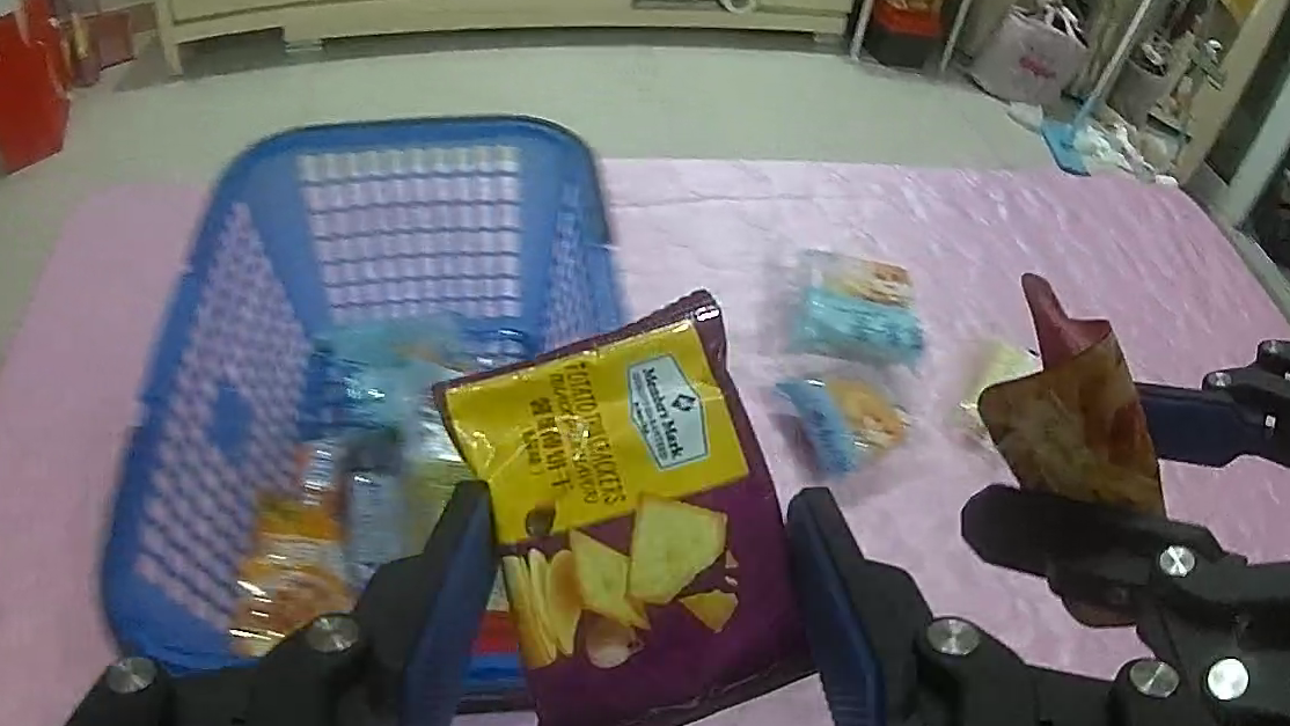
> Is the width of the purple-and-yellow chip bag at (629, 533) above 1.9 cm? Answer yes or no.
Yes.
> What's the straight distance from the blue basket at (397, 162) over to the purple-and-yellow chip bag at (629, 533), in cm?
Approximately 25.9 cm.
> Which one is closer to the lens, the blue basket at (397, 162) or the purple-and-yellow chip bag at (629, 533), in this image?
The purple-and-yellow chip bag.
